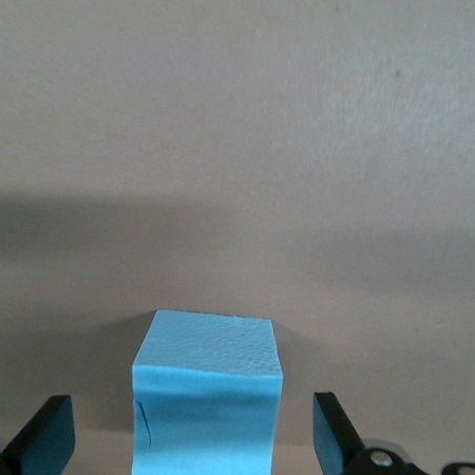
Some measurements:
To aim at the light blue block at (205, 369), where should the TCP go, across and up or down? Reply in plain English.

Just 0.2 inches to the right and 0.8 inches up.

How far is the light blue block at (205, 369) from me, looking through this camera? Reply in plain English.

It's about 5.8 inches away.

